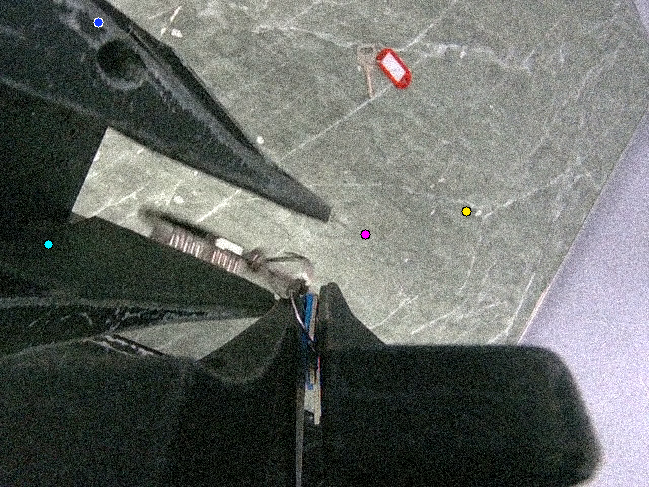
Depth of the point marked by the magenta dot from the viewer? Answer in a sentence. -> It's roughly 45.2 centimeters from the lens.
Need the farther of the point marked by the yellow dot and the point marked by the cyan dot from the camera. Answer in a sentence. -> I'd go with the point marked by the yellow dot.
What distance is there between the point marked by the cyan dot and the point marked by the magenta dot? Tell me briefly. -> Looks like 36.4 centimeters.
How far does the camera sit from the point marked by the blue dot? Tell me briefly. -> Around 6.9 centimeters.
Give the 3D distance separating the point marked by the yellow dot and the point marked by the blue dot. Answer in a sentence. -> I'd say 49.0 centimeters.
